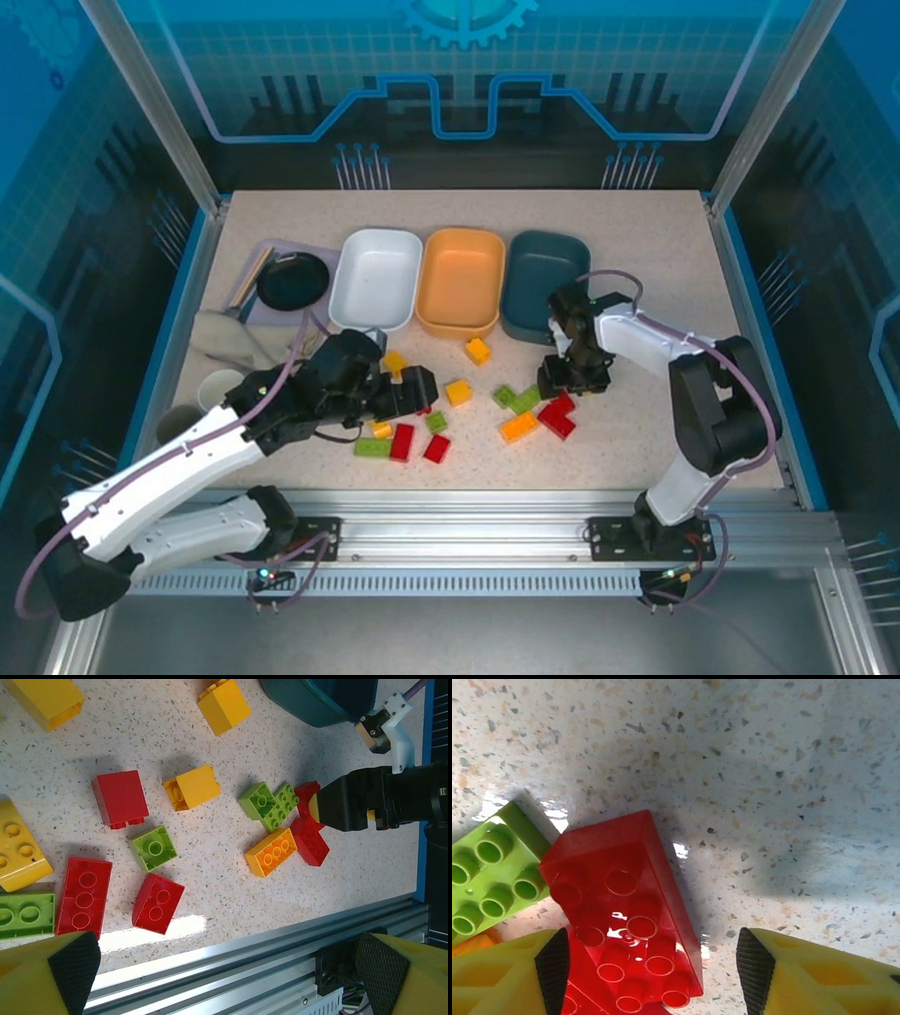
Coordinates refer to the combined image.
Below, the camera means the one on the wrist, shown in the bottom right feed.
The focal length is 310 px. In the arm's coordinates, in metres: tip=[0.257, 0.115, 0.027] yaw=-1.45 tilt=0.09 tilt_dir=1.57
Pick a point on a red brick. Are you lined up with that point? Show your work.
Red brick: at (623, 920)
Going straight down, the gripper lands at: (652, 943)
Offset right in the image ≈ -0.008 m
Offset up in the image ≈ 0.007 m
Image right, in the arm's axes = (cos(yaw), sin(yaw)) = (cos(-1.45), sin(-1.45)) = (0.121, -0.993)
Image up, in the arm's axes = (-sin(yaw), cos(yaw)) = (0.993, 0.121)
Move = offset right * image right + offset up * image up = -0.008 * (0.121, -0.993) + 0.007 * (0.993, 0.121) = (0.006, 0.009) m
New position = tip + move = (0.257, 0.115) + (0.006, 0.009) = (0.263, 0.124) m
Distance to move = sqrt(0.006^2 + 0.009^2) = 0.011 m
Lined up (within 0.02 m)? 0.011 < 0.02, so yes
